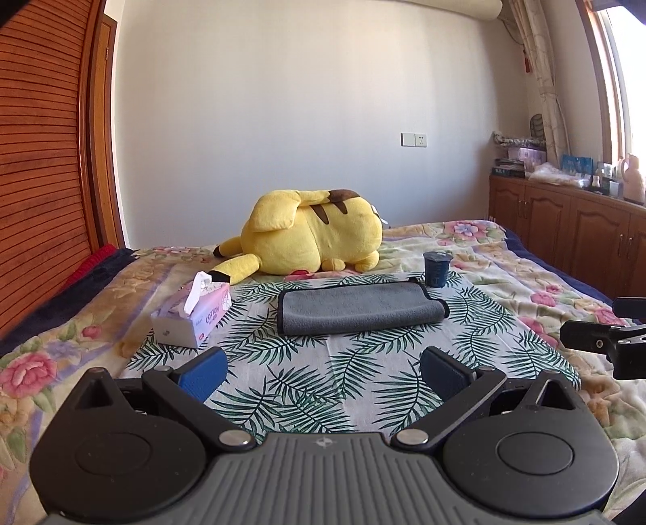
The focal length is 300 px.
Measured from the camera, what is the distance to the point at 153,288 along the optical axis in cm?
66.3

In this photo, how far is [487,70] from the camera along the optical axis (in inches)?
58.05

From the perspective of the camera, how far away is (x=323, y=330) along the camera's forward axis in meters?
0.470

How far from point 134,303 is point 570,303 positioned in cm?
101.7

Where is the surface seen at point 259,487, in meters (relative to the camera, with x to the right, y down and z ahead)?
(-0.012, 0.038, 0.045)

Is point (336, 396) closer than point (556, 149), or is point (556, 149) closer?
point (336, 396)

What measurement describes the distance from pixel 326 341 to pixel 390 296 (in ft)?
0.612

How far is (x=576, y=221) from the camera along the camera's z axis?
1.059 m

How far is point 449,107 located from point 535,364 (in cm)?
180.6

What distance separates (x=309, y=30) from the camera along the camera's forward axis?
1.339m

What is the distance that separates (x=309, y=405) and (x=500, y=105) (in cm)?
221.4

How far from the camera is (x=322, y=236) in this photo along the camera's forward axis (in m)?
0.778

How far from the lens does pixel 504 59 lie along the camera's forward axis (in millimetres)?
1429

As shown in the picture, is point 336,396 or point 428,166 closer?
point 336,396

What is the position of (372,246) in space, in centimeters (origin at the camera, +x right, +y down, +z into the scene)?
(12.3, -8.9, 79.8)

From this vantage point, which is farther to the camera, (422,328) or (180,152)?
(180,152)

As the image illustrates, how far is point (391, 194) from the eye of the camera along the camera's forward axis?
1.773 metres

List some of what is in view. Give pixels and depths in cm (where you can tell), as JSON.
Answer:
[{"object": "dark blue cup", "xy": [437, 269], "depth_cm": 61.7}, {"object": "tissue box", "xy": [194, 317], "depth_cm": 42.9}, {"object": "slatted wooden wardrobe", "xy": [44, 162]}, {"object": "palm-leaf cloth", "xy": [323, 372], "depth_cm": 38.5}, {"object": "black hem", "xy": [280, 315], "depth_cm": 49.9}, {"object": "yellow plush toy", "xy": [315, 236], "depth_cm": 77.6}]
